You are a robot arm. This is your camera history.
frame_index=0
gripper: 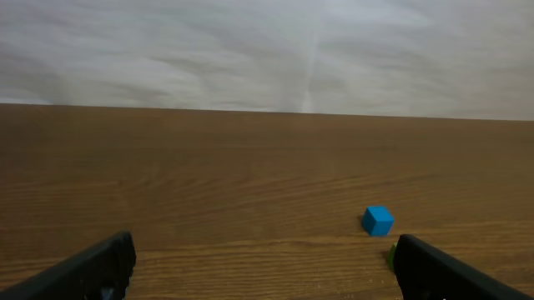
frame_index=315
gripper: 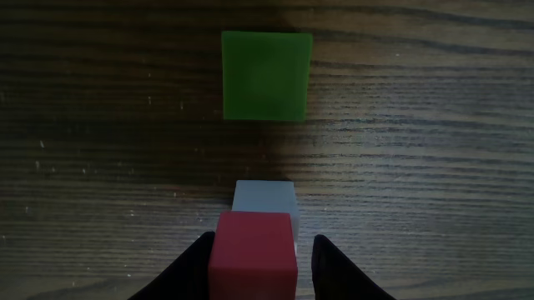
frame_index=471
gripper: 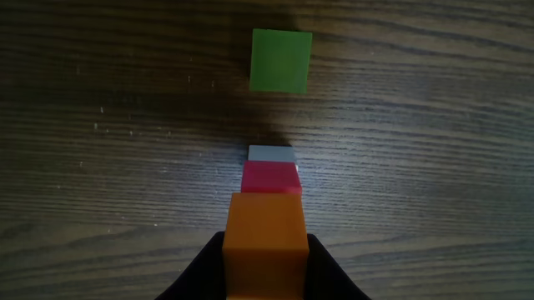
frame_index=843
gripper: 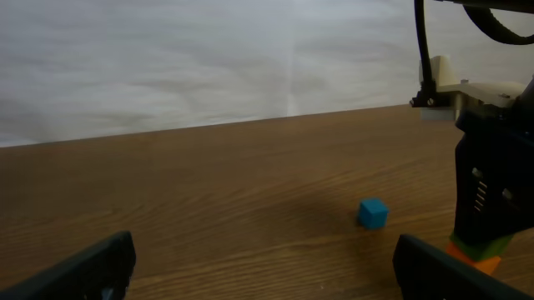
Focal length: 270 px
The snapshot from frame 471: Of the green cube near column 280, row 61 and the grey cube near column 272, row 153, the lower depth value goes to the green cube.
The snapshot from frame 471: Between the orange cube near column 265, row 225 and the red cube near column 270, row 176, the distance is 3.9 centimeters.
